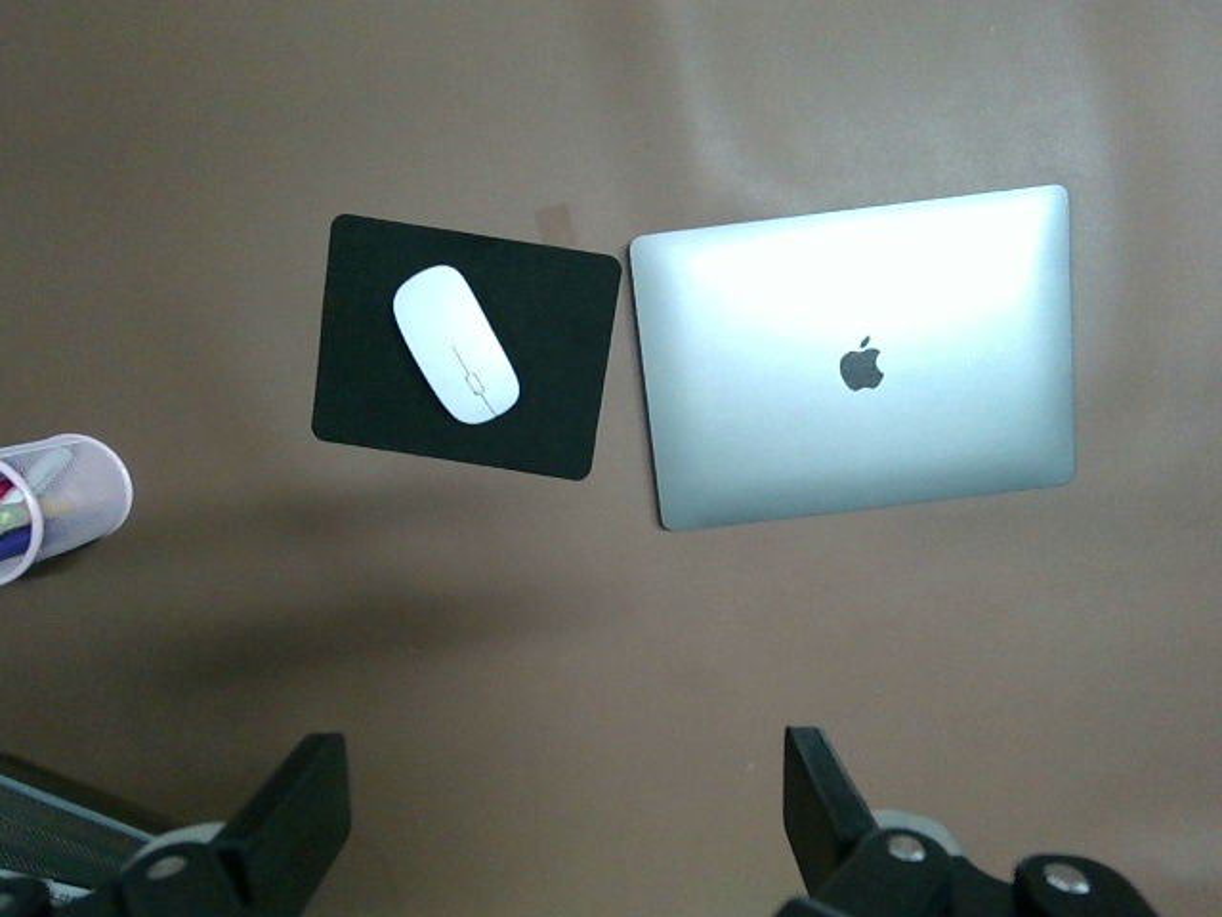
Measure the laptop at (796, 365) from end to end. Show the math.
Real size: about 30.2 cm
Edge pixels: (646, 384), (1071, 333)
Apparent size = sqrt((1071 - 646)^2 + (384 - 333)^2) = 428 px
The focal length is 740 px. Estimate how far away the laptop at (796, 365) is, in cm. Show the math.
Distance from the camera = focal length * real size / apparent size = 740 * 30.2 / 428 = 52.2 cm
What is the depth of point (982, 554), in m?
0.55
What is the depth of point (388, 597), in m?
0.56
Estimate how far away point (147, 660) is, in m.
0.57
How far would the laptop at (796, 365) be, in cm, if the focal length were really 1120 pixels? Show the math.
Distance from the camera = focal length * real size / apparent size = 1120 * 30.2 / 428 = 79.0 cm
